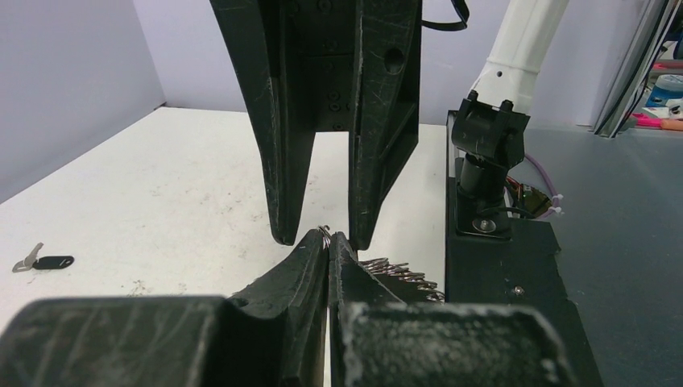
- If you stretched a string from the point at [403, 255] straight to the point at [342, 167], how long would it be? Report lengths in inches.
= 8.9
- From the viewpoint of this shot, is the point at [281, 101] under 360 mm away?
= yes
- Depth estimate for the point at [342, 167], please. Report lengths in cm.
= 61.4
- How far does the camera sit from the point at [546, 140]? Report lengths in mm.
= 669
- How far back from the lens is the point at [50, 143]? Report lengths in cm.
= 65.8
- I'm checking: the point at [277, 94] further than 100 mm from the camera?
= yes
